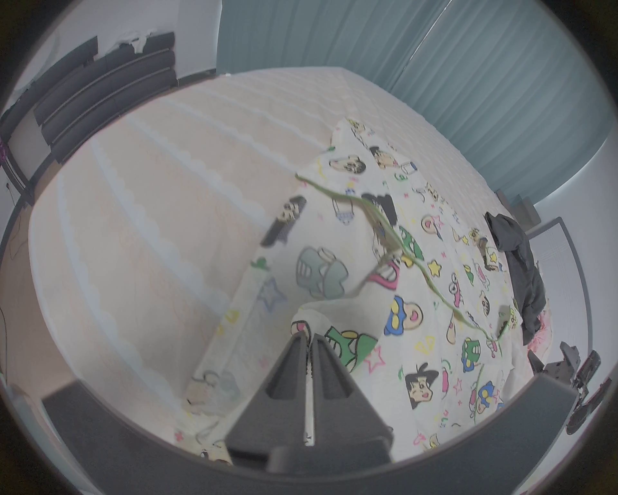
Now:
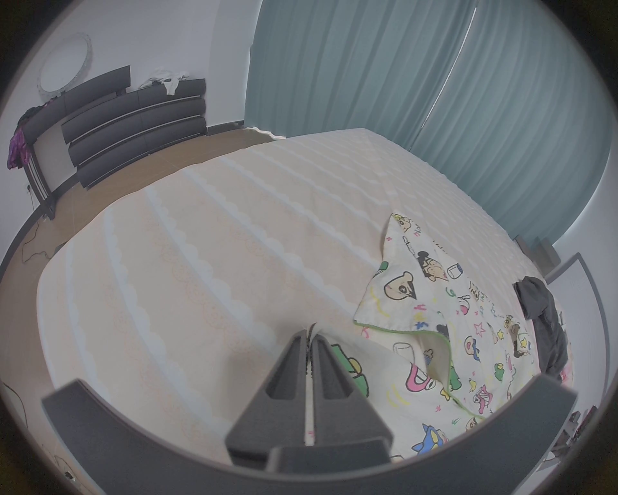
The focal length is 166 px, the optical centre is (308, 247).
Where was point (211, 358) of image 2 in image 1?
[169, 195]
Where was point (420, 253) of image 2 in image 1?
[372, 148]
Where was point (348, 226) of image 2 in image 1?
[300, 122]
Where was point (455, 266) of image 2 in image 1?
[409, 163]
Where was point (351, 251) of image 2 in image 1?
[299, 136]
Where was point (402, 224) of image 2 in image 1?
[356, 127]
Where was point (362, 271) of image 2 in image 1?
[307, 148]
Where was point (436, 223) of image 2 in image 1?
[398, 139]
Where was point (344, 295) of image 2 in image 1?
[288, 159]
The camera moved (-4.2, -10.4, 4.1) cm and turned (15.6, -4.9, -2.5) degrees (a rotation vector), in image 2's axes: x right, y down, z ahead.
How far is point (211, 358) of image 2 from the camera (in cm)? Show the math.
Same point in image 1: (169, 195)
Lens distortion: too large to triangulate
Depth ≈ 10.3 cm
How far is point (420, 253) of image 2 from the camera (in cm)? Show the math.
Same point in image 1: (372, 148)
Lens distortion: too large to triangulate
Depth ≈ 23.3 cm
